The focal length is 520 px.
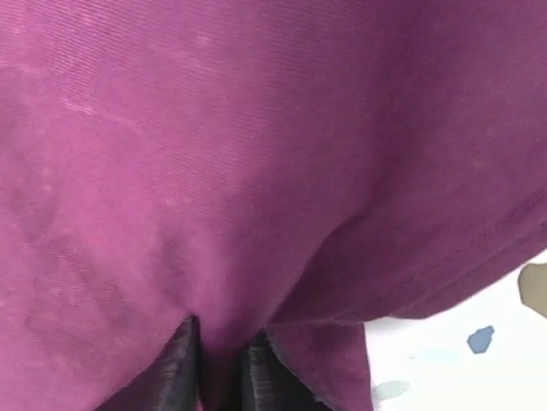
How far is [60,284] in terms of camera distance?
15.8 centimetres

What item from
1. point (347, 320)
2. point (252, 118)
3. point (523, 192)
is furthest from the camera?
point (347, 320)

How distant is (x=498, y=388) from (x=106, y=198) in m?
0.129

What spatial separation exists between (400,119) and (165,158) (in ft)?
0.173

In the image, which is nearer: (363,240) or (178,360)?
(178,360)

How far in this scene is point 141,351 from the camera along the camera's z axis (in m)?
0.159

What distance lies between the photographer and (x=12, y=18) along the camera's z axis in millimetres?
116

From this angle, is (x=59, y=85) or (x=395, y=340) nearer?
(x=59, y=85)

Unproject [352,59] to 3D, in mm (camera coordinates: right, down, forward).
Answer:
(15, -28, 105)

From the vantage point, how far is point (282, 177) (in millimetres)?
111

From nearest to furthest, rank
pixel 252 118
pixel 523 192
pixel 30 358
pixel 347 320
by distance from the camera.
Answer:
pixel 252 118 → pixel 523 192 → pixel 347 320 → pixel 30 358

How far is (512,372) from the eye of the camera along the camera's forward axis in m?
0.155

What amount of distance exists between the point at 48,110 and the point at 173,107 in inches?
1.52

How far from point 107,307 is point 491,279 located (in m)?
0.111

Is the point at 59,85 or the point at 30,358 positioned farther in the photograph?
the point at 30,358

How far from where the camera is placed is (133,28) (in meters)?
0.104

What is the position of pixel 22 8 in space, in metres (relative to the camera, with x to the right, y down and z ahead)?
(-0.055, -0.043, 0.113)

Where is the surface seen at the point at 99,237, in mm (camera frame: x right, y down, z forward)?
(-48, 9, 141)

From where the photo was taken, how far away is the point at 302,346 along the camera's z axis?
15.7cm

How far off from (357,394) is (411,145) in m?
0.089

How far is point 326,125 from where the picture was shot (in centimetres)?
10.9

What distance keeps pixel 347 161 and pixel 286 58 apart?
0.028 metres

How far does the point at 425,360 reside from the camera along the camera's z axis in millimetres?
164
